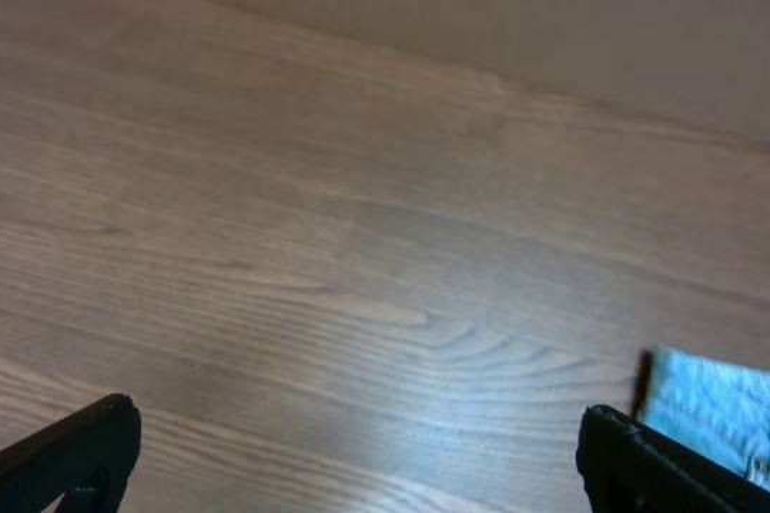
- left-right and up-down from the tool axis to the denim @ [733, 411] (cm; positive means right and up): 29, -19
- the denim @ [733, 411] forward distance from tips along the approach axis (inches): 8
